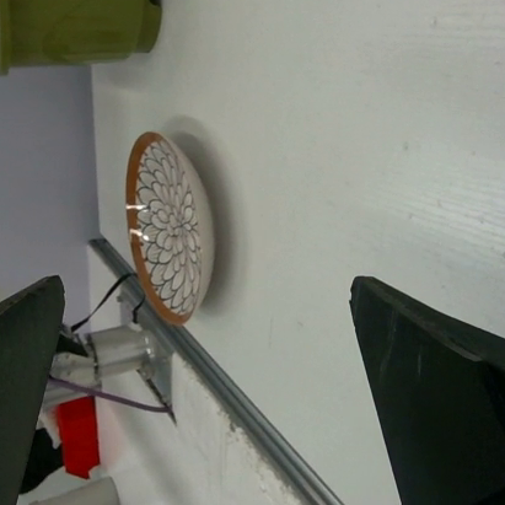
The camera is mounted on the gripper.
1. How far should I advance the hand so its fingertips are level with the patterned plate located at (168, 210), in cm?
28.1cm
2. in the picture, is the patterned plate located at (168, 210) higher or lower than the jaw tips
higher
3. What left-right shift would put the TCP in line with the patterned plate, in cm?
4.3cm to the left
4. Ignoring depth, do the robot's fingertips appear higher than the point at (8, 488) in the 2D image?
yes
